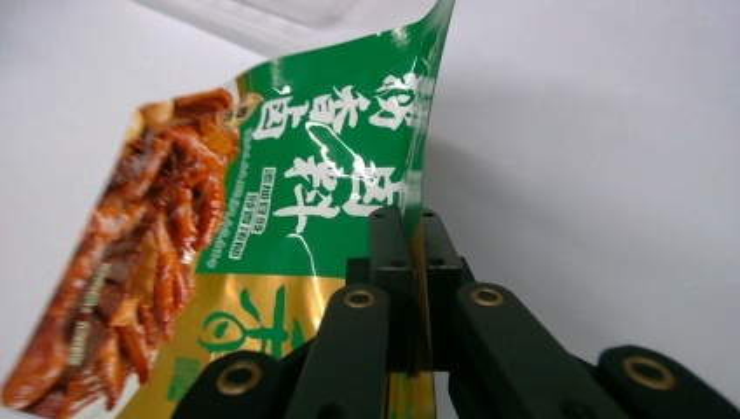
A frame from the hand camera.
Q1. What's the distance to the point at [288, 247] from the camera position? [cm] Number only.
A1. 12.1

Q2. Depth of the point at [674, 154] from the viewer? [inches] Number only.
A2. 5.6

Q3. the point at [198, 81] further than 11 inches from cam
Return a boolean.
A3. false

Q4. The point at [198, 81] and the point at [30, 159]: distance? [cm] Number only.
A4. 10.4

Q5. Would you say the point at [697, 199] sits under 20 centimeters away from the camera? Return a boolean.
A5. true

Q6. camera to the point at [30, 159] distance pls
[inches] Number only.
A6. 8.4

